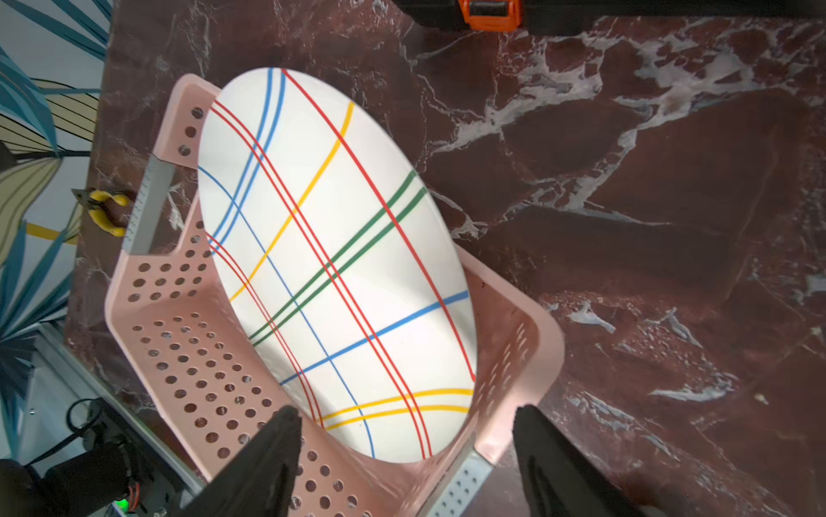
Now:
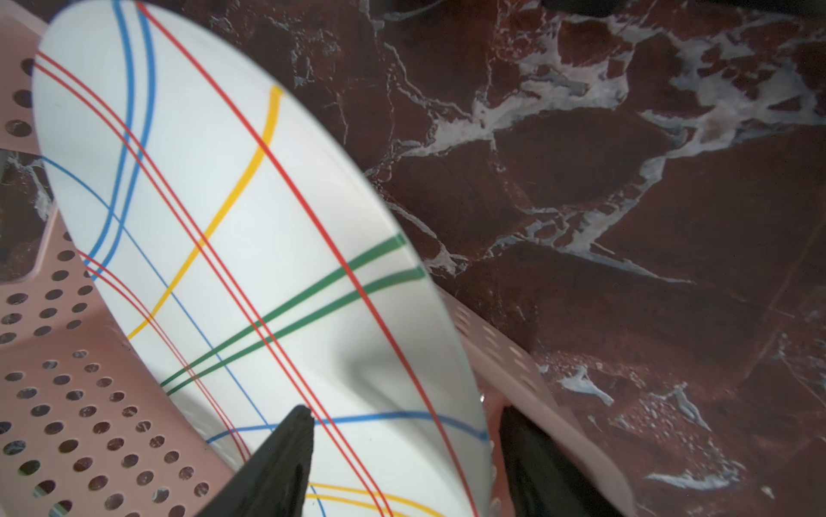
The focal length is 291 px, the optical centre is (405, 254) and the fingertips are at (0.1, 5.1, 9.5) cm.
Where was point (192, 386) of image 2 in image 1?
[272, 337]
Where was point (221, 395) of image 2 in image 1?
[294, 339]
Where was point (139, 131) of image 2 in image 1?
[263, 142]
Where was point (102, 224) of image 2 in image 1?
[225, 211]
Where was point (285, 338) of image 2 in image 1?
[345, 272]
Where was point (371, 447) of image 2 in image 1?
[403, 350]
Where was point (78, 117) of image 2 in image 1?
[226, 138]
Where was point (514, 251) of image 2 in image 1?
[523, 215]
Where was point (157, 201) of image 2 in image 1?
[268, 187]
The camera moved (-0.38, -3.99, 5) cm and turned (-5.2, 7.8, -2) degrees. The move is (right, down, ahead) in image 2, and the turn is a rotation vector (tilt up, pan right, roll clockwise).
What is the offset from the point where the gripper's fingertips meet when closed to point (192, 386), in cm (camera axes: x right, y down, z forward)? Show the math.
In image 1: (272, 337)
Lens distortion: small
With the camera's turn undone = (272, 337) rotated by (5.2, -7.8, 2) degrees = (222, 309)
Parallax in y = 309 - 386 = -77 px
Pixels from centre = 309 - 254 = 55 px
Depth = (focal length * move down - pixels from centre * move ahead) / parallax = (291 * (-3.99) - 55 * 5) / (-77) = (-1161.09 - 275) / (-77) = -1436.09 / (-77) = 18.7 cm
Right of the camera: about -13.8 cm
Down from the camera: about 8.0 cm
From the fingertips = (right, down, depth) - fingertips = (-13.8, 8.0, 18.7) - (0.1, 5.1, 9.5) = (-13.9, 2.9, 9.2) cm
Between the fingers? no
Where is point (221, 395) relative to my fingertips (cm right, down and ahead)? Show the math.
In image 1: (294, 339)
Lens distortion: small
With the camera's turn undone = (294, 339) rotated by (5.2, -7.8, 2) degrees = (246, 311)
Parallax in y = 311 - 395 = -84 px
Pixels from centre = 311 - 254 = 57 px
Depth = (focal length * move down - pixels from centre * move ahead) / parallax = (291 * (-3.99) - 57 * 5) / (-84) = (-1161.09 - 285) / (-84) = -1446.09 / (-84) = 17.2 cm
Right of the camera: about -11.0 cm
Down from the camera: about 7.7 cm
From the fingertips = (right, down, depth) - fingertips = (-11.0, 7.7, 17.2) - (0.1, 5.1, 9.5) = (-11.1, 2.6, 7.7) cm
Between the fingers? no
